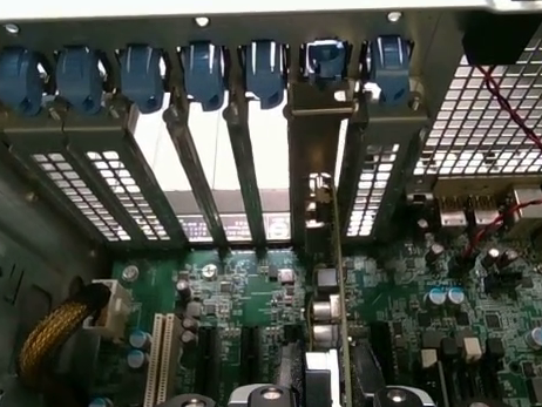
Operator: To place a cup beside the blue clip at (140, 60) on the side away from the blue latch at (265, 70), should it go right or left of the blue clip in the image?
[A] right [B] left
Robot: B
Operator: Which direction, left or right in the image, do you nudge the blue clip to move it farther from the blue latch?
[A] left [B] right
Robot: A
